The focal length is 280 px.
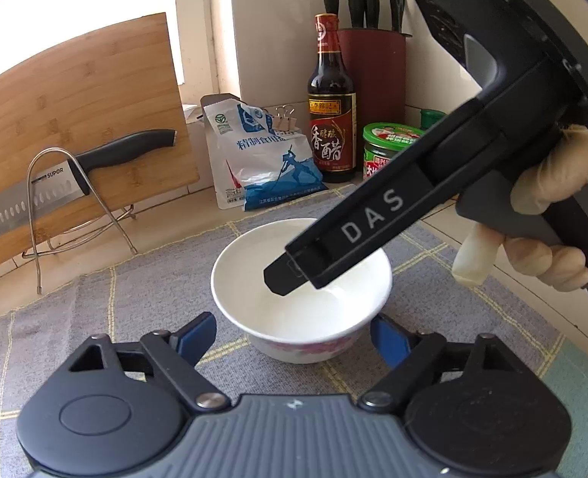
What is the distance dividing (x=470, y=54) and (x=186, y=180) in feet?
0.993

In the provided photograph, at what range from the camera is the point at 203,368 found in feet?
0.572

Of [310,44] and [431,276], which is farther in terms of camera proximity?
[310,44]

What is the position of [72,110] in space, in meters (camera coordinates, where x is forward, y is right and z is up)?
(0.233, -0.262, 0.156)

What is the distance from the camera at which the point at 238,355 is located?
0.597 ft

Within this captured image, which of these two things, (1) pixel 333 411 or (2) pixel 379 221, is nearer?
(1) pixel 333 411

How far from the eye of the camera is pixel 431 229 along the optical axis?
0.967 feet

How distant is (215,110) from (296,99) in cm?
15.2

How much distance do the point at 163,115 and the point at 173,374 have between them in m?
0.310

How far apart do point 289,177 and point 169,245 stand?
0.542ft

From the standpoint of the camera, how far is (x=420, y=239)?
0.278m

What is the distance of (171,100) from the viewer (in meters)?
0.290

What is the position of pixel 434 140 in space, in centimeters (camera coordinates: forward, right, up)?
(7.0, 4.0, 2.8)

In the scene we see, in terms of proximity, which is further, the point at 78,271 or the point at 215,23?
the point at 215,23

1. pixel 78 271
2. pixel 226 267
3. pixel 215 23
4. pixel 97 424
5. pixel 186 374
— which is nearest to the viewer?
pixel 97 424

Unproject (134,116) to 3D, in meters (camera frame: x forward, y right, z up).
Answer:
(0.272, -0.185, 0.145)

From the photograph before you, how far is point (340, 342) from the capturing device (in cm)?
13.5

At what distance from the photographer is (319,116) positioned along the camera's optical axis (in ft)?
1.176

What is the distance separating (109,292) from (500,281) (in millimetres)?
382

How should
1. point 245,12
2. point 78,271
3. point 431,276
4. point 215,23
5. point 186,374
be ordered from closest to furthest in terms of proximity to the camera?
point 186,374
point 431,276
point 78,271
point 245,12
point 215,23

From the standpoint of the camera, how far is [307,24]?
0.364m

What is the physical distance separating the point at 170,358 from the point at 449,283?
0.226m

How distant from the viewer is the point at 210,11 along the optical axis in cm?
36.8
